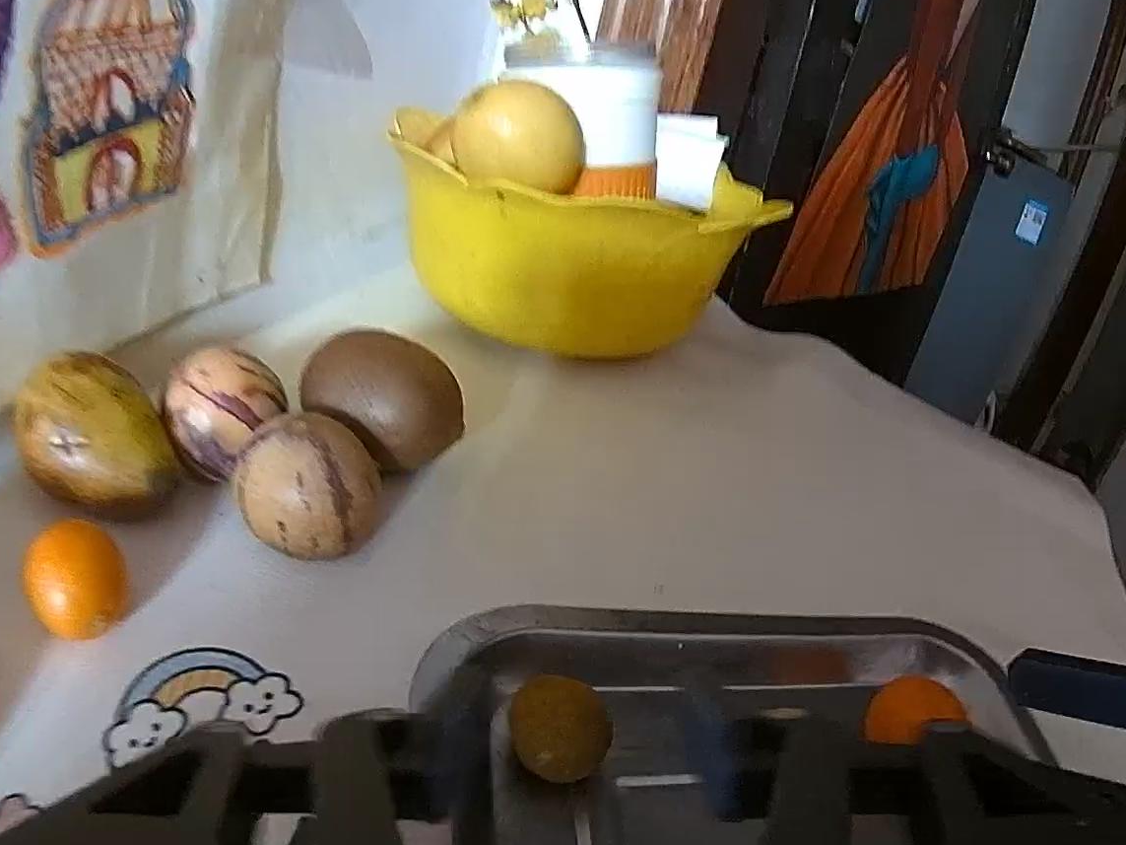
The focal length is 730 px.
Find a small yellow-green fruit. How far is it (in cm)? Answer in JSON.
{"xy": [560, 728], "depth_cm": 17.4}
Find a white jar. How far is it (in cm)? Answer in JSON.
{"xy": [614, 96], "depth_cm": 30.1}
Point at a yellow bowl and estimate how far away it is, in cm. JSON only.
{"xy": [574, 266], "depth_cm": 31.3}
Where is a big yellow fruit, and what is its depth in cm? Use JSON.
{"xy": [516, 136], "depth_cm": 26.7}
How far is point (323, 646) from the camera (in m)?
0.20
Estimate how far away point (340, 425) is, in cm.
22.7
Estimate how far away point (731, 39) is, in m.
0.45
